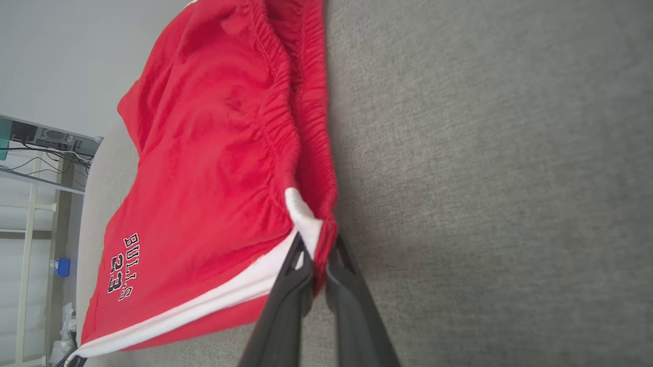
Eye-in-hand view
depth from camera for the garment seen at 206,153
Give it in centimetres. 17.9
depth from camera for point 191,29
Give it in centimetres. 20.6
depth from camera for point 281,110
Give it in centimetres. 14.7
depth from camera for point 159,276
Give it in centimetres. 18.6
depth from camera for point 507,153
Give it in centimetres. 9.6
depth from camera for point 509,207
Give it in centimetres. 9.2
